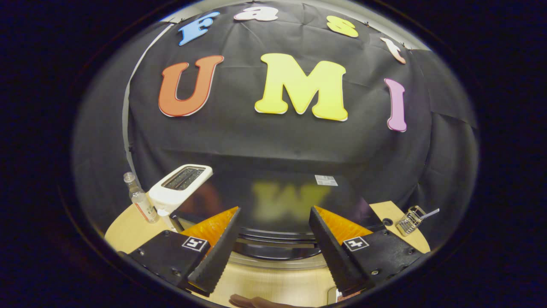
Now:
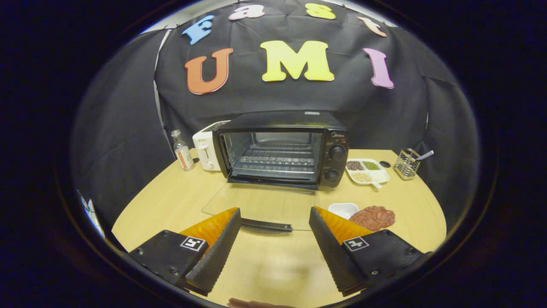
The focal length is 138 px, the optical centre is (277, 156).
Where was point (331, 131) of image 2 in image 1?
hidden
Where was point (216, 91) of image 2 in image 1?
[190, 116]
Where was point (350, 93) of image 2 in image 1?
[362, 139]
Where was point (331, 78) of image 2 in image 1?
[344, 117]
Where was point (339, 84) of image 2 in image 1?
[352, 126]
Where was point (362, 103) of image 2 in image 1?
[372, 151]
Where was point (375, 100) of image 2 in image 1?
[386, 147]
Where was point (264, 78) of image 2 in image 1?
[257, 106]
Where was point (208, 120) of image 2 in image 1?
[177, 156]
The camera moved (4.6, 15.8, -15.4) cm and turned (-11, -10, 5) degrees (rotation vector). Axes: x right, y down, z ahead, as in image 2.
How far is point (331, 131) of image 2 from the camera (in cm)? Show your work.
Match in image 1: hidden, so can't triangulate
Estimated depth ≈ 27.7 cm
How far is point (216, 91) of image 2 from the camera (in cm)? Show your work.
Match in image 1: (190, 116)
Lens distortion: too large to triangulate
Estimated depth ≈ 58.0 cm
